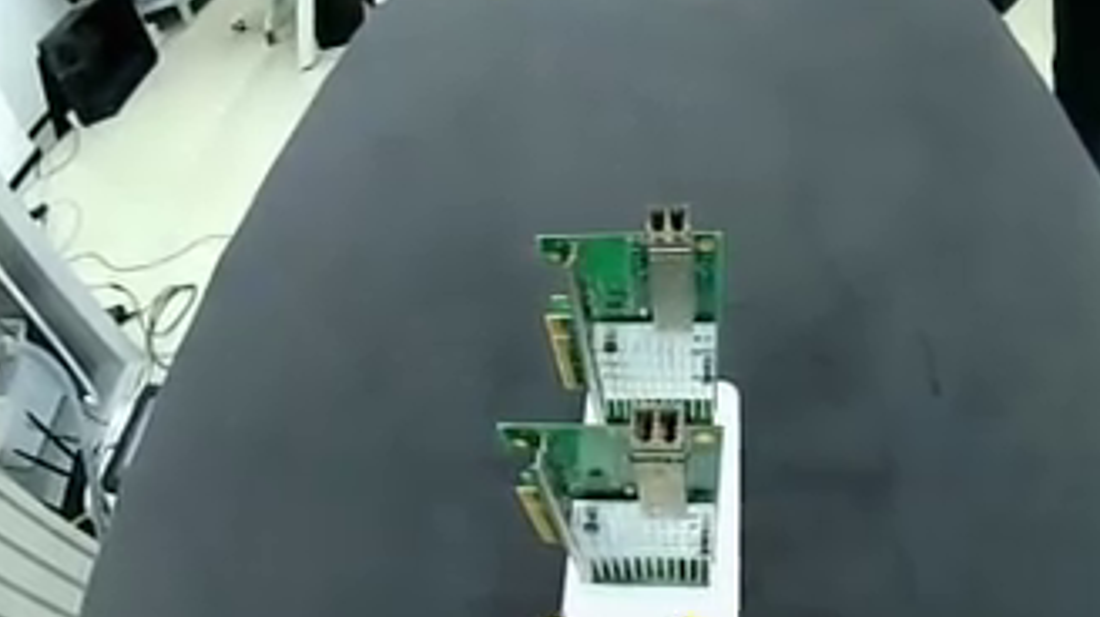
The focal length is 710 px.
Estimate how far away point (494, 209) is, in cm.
47.1
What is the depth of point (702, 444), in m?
0.20
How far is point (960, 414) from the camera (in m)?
0.35
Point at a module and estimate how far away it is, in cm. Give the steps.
Location: (632, 326)
Edge pixels: (548, 313), (719, 313)
Size in pixels = 719 − 548 = 171 px
True size ≈ 6.5 cm
Depth = focal length × true size ÷ size in pixels = 710 × 6.5 ÷ 171 = 27.0 cm
